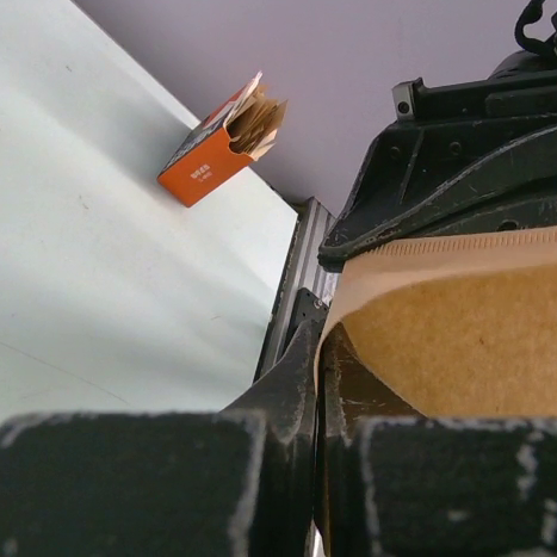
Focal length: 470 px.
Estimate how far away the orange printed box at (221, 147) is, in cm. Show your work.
Real span ≈ 17.8 cm
Edges: (170, 191), (277, 100)
Span in pixels = sqrt((277 - 170)^2 + (191 - 100)^2) = 140 px
Distance from the camera = focal length * real span / span in pixels = 470 * 17.8 / 140 = 59.8 cm
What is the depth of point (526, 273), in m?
0.128
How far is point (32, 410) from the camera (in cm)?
38.7
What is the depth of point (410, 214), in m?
0.188
